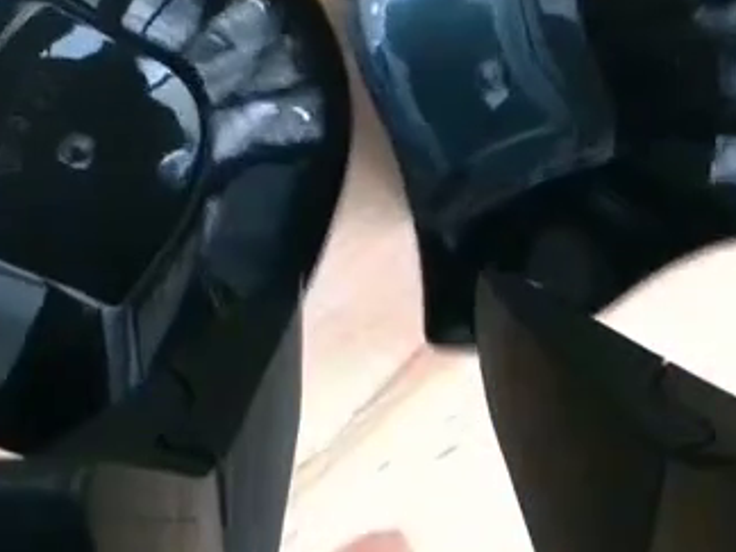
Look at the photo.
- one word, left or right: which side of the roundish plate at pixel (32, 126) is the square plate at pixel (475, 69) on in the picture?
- right
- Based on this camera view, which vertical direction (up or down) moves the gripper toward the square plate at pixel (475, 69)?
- up
